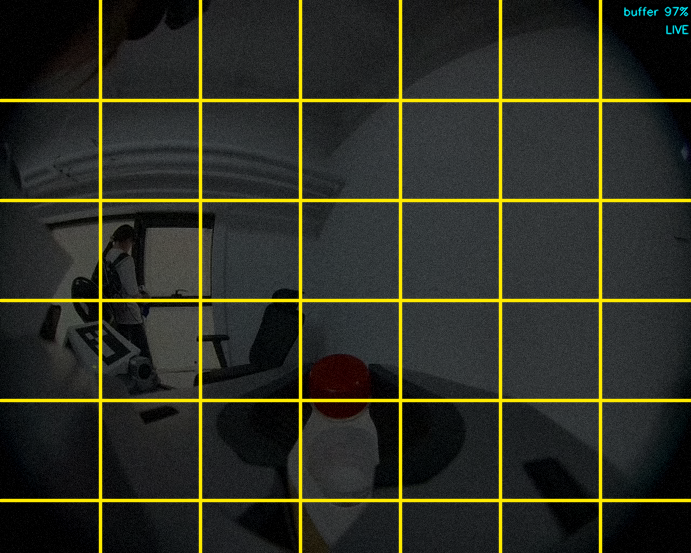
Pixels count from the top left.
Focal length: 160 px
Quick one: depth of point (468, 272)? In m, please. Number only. 0.563
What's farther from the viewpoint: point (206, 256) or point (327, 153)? point (327, 153)
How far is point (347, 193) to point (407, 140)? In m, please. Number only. 0.627
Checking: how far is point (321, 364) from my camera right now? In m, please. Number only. 0.090
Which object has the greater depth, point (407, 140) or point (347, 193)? point (347, 193)
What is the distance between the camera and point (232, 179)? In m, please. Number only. 1.125
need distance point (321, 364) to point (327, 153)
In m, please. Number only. 2.130
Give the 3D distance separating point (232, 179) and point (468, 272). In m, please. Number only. 1.781
